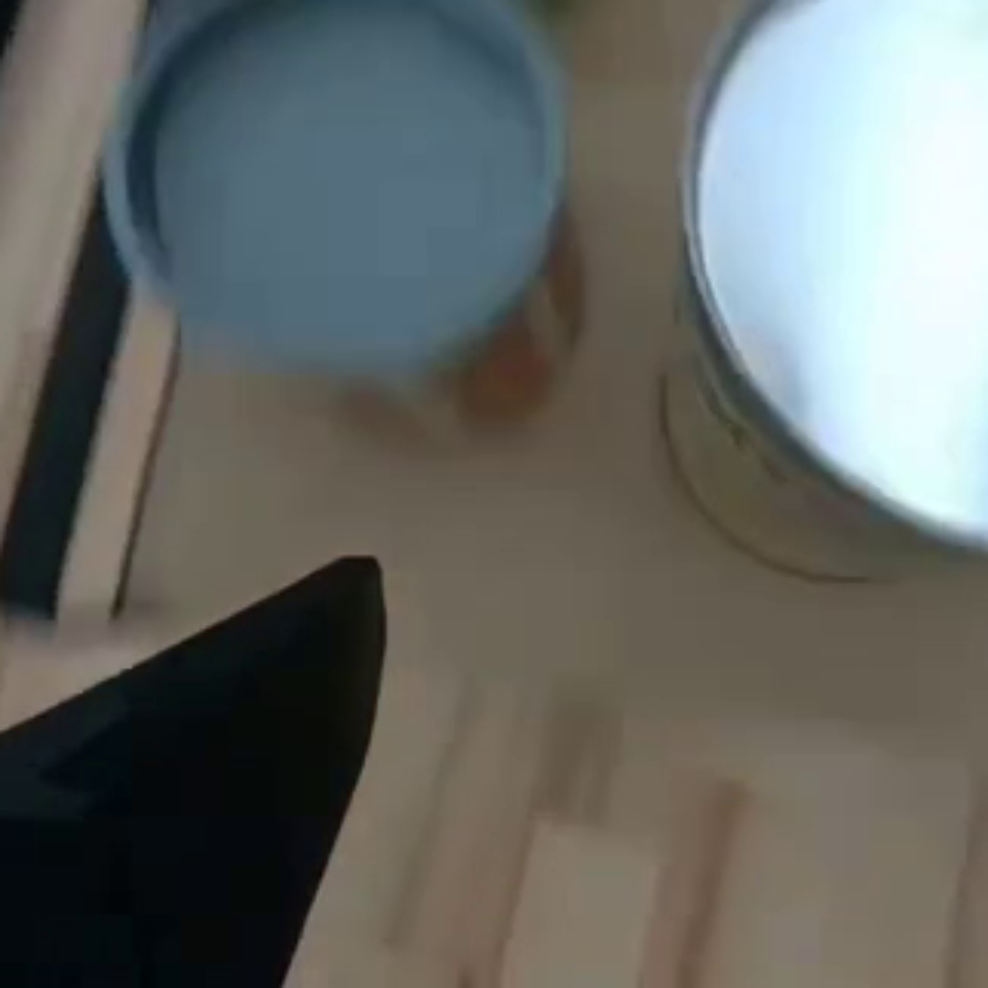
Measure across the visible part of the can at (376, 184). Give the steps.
True span ~ 6.1 cm
Endpoints: (110, 212), (562, 166)
Span in the image = sqrt((562 - 110)**2 + (212 - 166)**2) = 454 px
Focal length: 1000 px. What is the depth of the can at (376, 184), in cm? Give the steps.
Distance = focal length * true span / span in the image = 1000 * 6.1 / 454 = 13.4 cm
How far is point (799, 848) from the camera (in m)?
0.314
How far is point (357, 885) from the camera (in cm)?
31.7
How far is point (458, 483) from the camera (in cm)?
18.7
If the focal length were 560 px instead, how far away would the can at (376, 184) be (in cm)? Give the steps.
Distance = focal length * true span / span in the image = 560 * 6.1 / 454 = 7.5 cm
